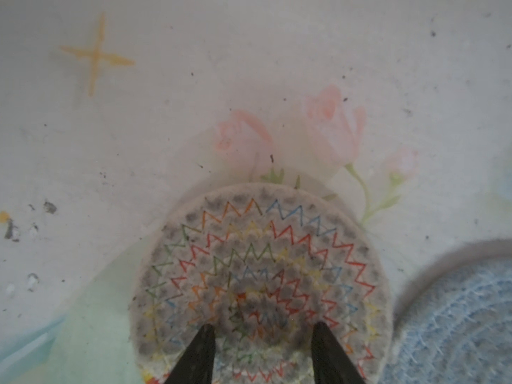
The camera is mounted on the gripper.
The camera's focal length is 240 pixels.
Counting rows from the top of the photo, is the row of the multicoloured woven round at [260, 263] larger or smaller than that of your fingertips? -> The row number is smaller for the multicoloured woven round at [260, 263].
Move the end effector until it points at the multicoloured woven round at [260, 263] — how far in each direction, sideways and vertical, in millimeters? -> I'd say 1mm left and 25mm up.
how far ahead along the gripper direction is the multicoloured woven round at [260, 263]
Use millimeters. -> That'd be 14mm.
